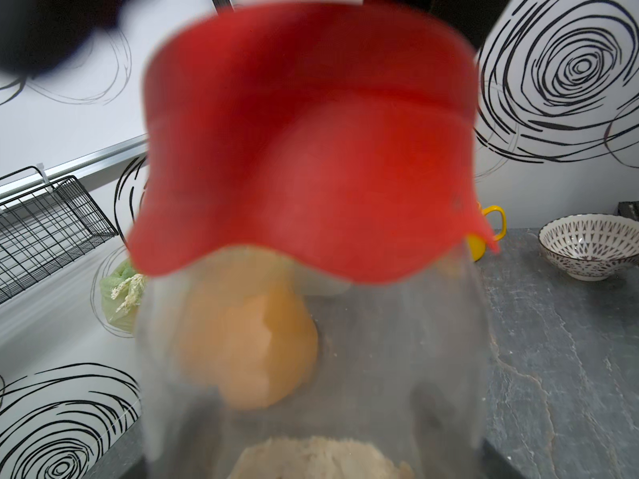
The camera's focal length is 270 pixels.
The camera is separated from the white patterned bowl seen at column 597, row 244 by 0.41m.
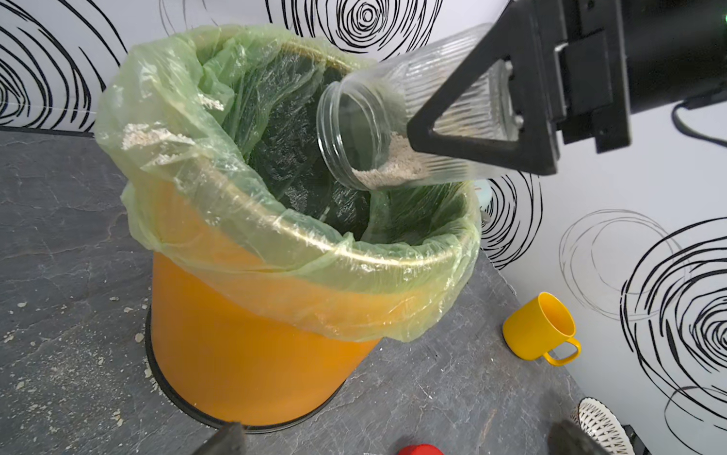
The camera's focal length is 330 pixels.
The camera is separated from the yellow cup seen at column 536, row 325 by 0.51m.
